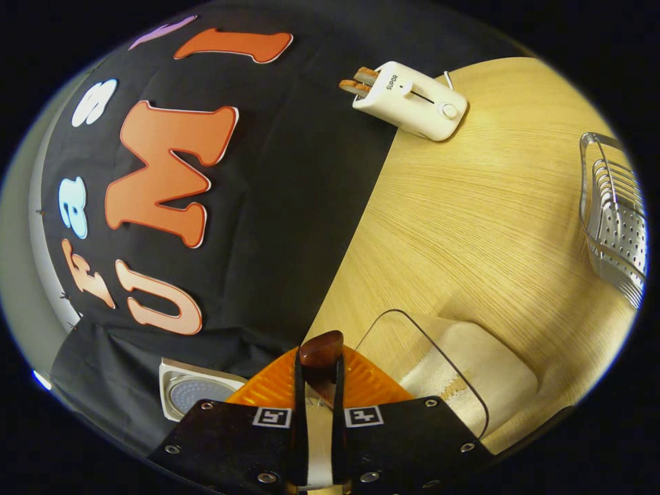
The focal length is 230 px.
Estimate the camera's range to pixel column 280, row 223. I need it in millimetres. 514 millimetres
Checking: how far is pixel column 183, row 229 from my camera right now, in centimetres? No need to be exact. 44 centimetres
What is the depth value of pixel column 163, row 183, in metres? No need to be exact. 0.37 metres
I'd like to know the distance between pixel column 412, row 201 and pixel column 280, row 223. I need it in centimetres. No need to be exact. 31 centimetres
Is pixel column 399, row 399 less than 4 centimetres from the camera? No
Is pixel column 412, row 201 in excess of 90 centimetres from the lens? No
